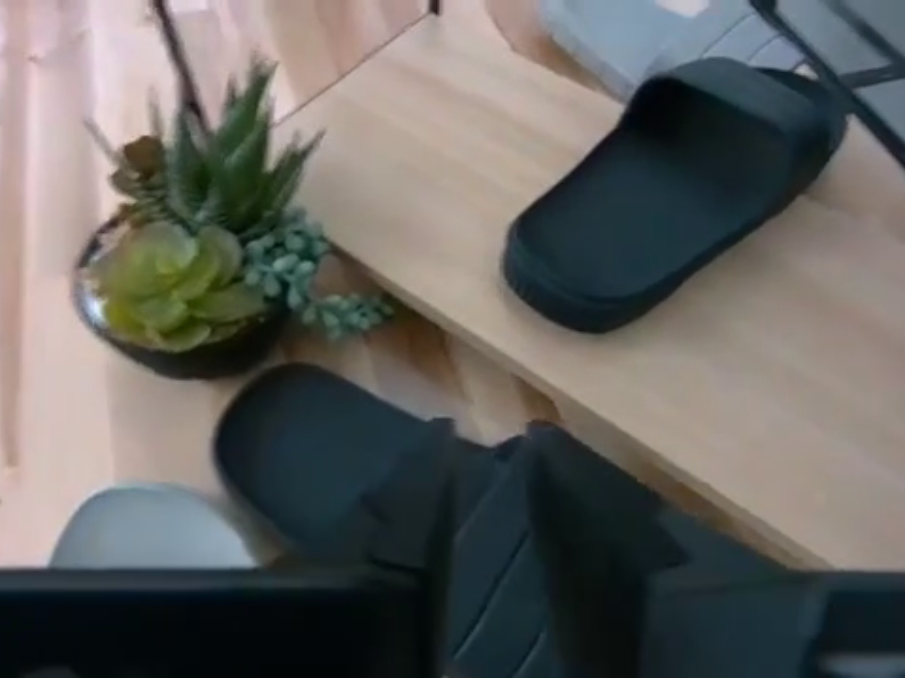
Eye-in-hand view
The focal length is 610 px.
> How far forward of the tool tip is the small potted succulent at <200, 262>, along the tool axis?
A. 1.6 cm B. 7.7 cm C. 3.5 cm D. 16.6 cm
D
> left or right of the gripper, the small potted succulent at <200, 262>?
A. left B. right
A
